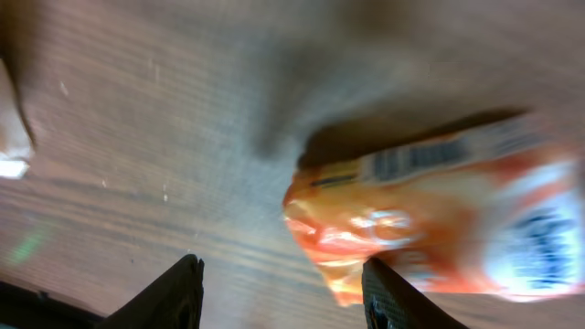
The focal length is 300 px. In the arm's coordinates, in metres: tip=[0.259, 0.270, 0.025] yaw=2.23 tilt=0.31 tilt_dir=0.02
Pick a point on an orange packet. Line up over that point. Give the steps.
Orange packet: at (439, 229)
Spot straight below the gripper: (294, 248)
Offset right in the picture ≈ 0.041 m
Offset up in the picture ≈ 0.020 m
Picture right, in the arm's axes = (cos(yaw), sin(yaw)) = (cos(2.23), sin(2.23)) = (-0.612, 0.790)
Picture up, in the arm's axes = (-sin(yaw), cos(yaw)) = (-0.790, -0.612)
Move = offset right * picture right + offset up * picture up = 0.041 * (-0.612, 0.790) + 0.020 * (-0.790, -0.612) = (-0.041, 0.020) m
Goal = tip + move = (0.259, 0.270) + (-0.041, 0.020) = (0.218, 0.290) m
Length of the move = sqrt((-0.041)^2 + 0.020^2) = 0.046 m
Lined up to begin with (within 0.02 m)? 0.046 >= 0.02, so no
